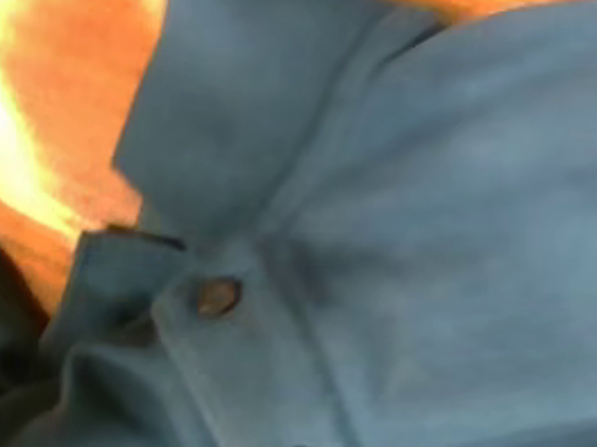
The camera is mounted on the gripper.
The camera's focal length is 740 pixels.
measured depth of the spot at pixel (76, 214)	243 millimeters.
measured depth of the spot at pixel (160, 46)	230 millimeters.
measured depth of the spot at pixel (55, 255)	247 millimeters.
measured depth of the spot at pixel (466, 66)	202 millimeters.
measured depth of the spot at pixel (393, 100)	209 millimeters.
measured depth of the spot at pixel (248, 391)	210 millimeters.
